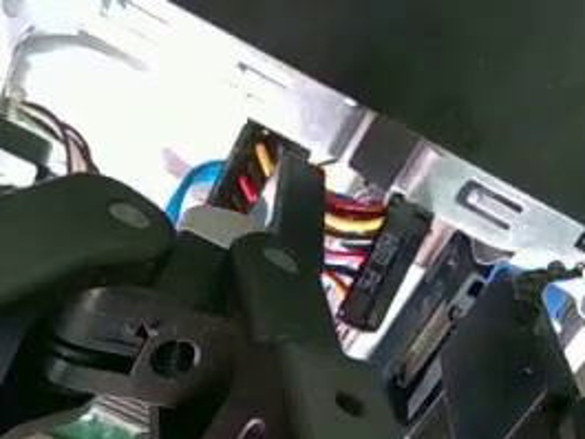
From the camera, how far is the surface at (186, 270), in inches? 4.4 in
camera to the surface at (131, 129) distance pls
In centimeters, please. 34.5 cm
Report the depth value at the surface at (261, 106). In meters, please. 0.154 m
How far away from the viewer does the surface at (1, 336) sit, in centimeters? 9.0 cm
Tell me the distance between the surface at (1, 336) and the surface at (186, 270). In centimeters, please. 2.7 cm
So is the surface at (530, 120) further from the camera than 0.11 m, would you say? yep
